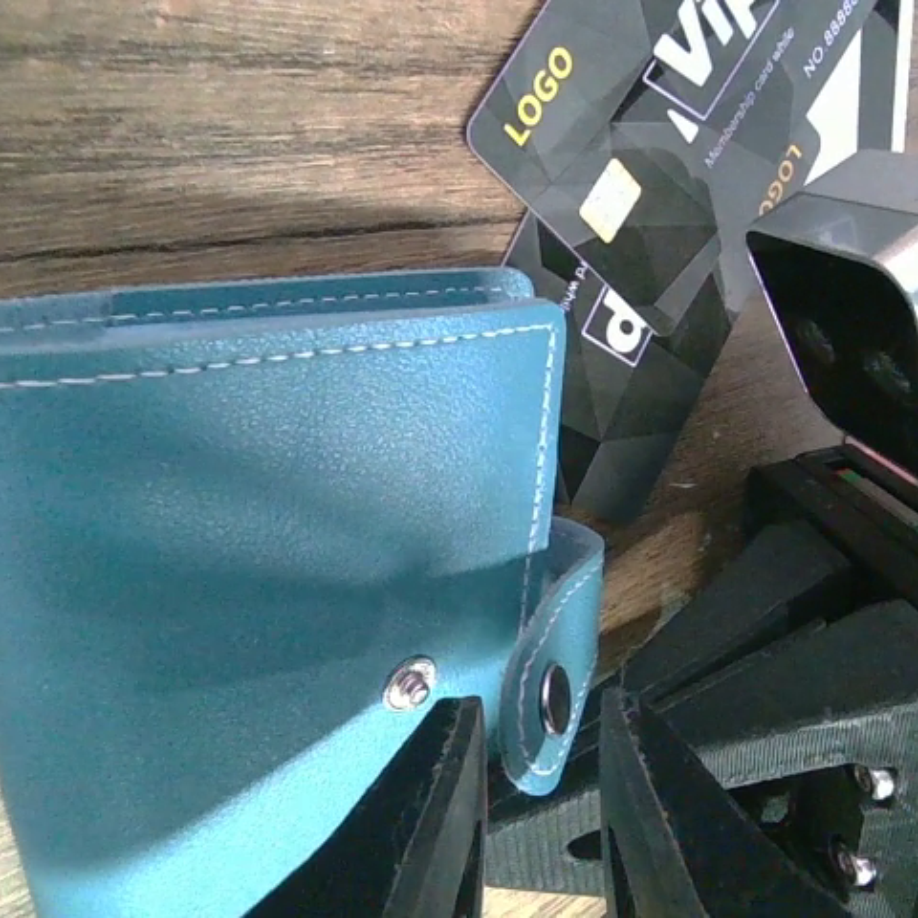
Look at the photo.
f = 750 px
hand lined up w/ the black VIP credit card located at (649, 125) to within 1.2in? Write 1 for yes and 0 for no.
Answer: 0
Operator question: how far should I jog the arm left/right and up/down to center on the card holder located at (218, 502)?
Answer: Left: 1.3in and up: 1.4in.
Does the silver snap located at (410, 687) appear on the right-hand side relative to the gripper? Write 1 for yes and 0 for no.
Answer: 0
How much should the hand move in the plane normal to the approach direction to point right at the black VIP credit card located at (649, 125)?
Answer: Right: 0.7in and up: 2.8in.
